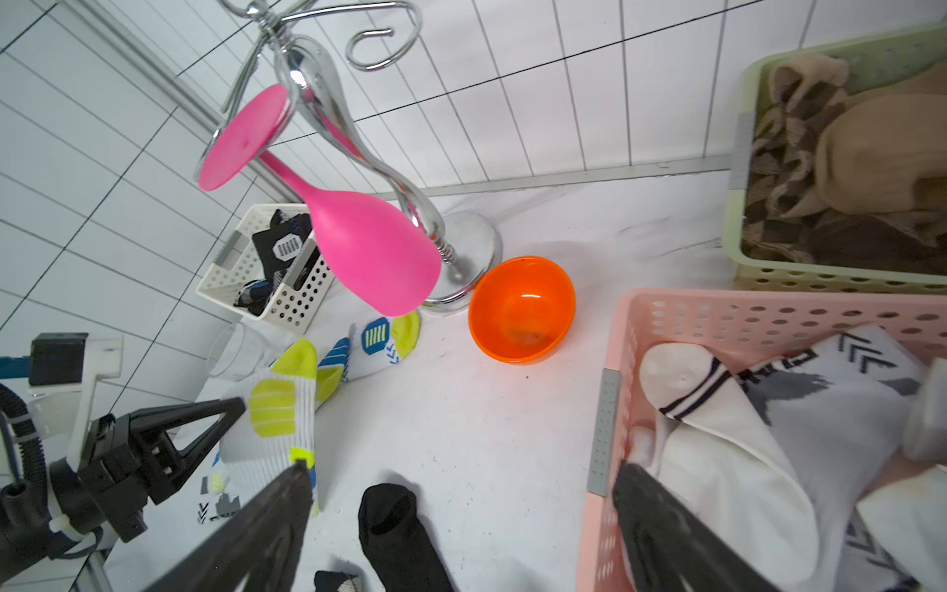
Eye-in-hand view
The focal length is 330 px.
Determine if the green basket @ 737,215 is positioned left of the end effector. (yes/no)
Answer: no
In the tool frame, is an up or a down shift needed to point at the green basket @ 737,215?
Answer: It's up.
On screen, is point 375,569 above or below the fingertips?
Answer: In the 2D image, point 375,569 is below the fingertips.
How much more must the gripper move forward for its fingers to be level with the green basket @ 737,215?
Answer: Around 191 millimetres to go.
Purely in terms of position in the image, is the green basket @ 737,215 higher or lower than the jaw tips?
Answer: In the image, the green basket @ 737,215 appears higher than the jaw tips.
